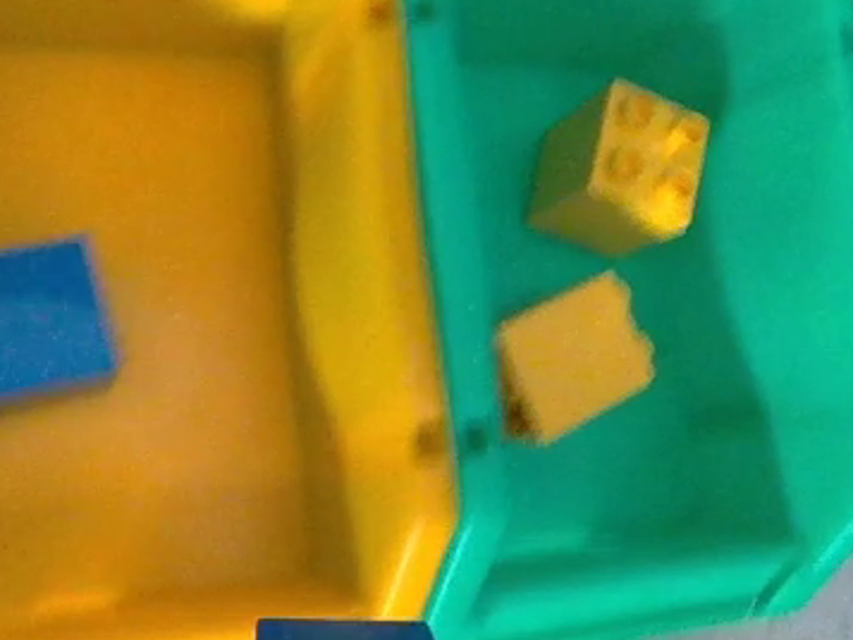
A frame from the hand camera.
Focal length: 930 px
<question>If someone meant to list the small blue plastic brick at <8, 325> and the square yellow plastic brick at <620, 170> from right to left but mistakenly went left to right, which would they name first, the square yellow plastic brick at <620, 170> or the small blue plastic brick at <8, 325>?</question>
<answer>The small blue plastic brick</answer>
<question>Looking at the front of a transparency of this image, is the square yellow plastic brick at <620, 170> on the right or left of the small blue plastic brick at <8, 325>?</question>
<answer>Right</answer>
